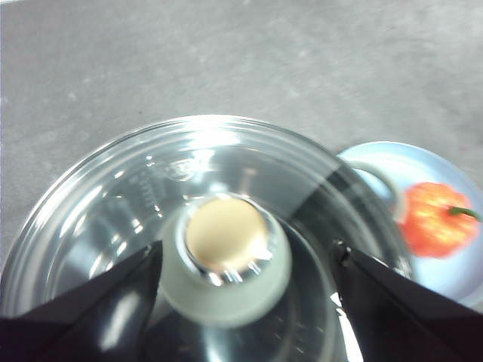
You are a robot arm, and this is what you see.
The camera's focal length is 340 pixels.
the knob at (226, 249) along-axis offset from the gripper tips = 0.6 inches
left/right shift for the knob at (226, 249) = Left 0.4 inches
